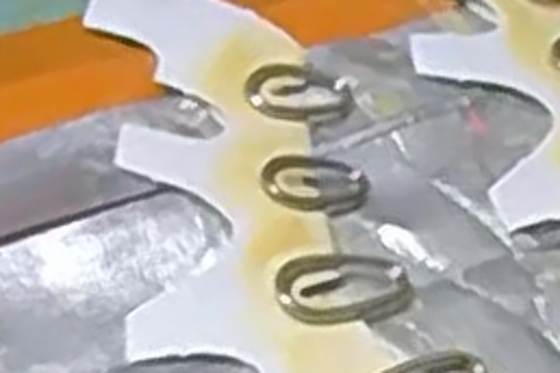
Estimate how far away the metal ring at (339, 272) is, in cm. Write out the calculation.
Opposite edges: (274, 291), (412, 286)
Actual span ~ 3.4 cm
Span in pixels = sqrt((412 - 274)**2 + (291 - 286)**2) = 138 px
Focal length ~ 1450 px
Depth = focal length * actual span / span in pixels = 1450 * 3.4 / 138 = 35.7 cm
